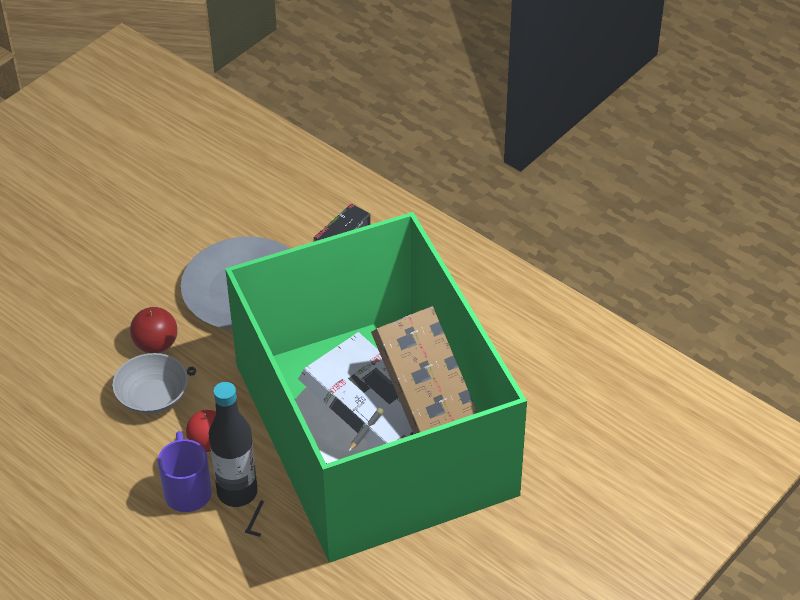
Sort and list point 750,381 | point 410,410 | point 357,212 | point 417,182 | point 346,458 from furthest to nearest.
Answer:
1. point 417,182
2. point 750,381
3. point 357,212
4. point 410,410
5. point 346,458

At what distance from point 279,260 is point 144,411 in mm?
308

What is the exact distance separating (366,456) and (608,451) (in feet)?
1.477

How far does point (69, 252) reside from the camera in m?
2.936

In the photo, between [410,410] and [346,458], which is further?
[410,410]

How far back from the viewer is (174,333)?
276.0 centimetres

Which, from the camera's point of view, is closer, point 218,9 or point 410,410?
point 410,410

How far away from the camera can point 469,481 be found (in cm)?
251.6

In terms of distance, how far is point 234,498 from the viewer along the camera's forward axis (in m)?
2.570

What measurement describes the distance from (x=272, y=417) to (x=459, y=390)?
0.280 meters

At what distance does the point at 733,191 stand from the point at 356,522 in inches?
76.94

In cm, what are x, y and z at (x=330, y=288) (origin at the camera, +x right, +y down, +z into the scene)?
(-10.7, -1.8, 271.9)

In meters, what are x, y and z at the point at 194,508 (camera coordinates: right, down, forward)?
(-0.299, 0.303, 2.577)

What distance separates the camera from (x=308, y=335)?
9.107ft

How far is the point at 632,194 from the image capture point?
4142 mm

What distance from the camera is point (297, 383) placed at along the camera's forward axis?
8.985 feet

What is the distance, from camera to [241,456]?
250.4cm
